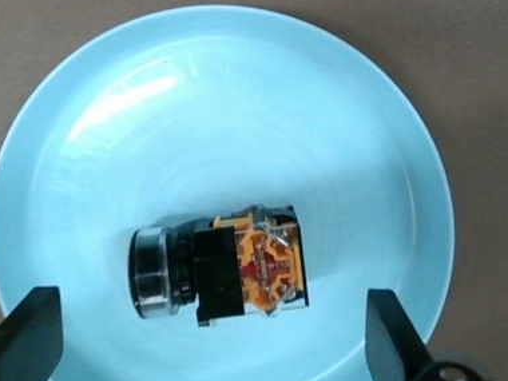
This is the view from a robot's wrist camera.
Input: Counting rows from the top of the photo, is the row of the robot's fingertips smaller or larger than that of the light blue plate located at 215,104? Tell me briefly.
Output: The row number is larger for the robot's fingertips.
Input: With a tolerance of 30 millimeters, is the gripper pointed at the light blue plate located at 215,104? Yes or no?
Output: no
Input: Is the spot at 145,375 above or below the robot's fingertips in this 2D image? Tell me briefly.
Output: In the 2D image, the spot at 145,375 is below the robot's fingertips.
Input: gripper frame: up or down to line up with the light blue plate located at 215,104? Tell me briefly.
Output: The gripper should go up.
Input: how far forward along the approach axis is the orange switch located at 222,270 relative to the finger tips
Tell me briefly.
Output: 30 millimeters.
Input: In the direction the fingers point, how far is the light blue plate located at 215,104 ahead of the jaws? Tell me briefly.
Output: About 53 millimeters along the axis.
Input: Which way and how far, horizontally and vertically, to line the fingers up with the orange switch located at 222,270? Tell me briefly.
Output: Shift 1 millimeter to the right and 4 millimeters up.
